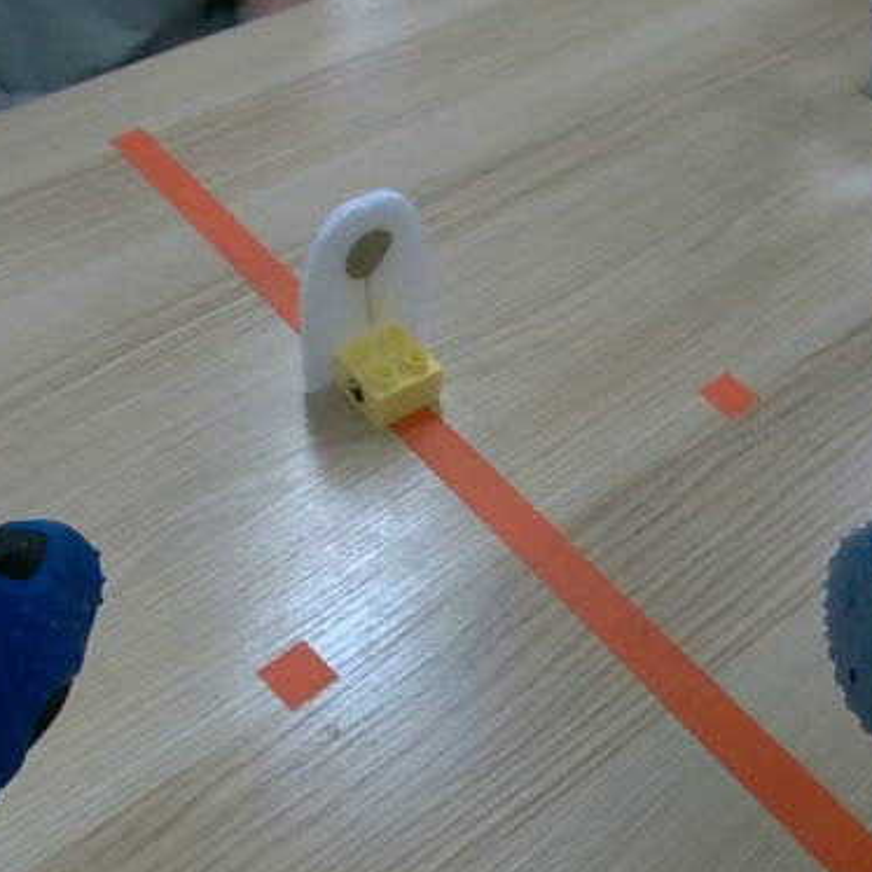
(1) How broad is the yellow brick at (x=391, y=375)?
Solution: Around 3.7cm
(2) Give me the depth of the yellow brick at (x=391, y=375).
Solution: Around 36.6cm
